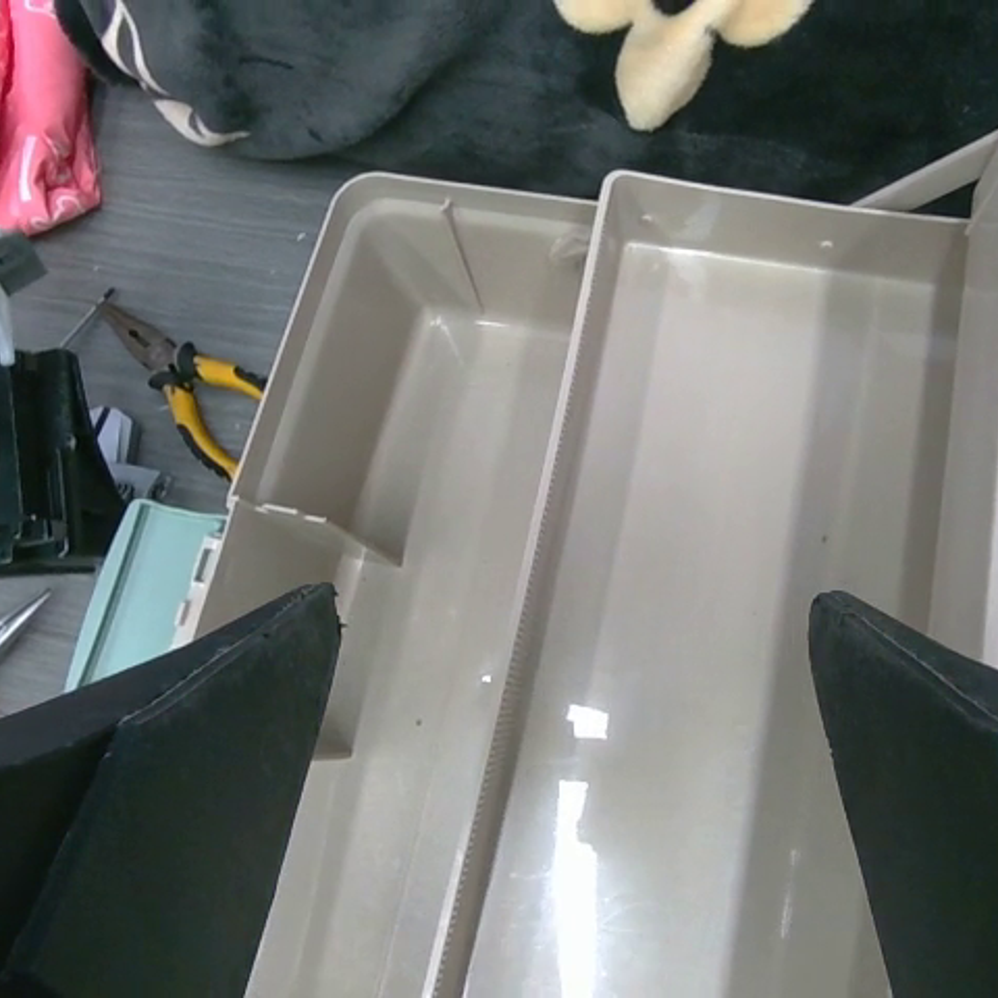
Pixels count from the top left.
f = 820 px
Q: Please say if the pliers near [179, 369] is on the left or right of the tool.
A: left
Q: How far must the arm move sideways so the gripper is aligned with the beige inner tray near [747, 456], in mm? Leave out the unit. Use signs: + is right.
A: 64
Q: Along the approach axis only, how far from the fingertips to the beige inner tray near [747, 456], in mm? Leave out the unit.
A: 130
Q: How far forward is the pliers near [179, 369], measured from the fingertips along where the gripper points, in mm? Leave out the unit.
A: 278
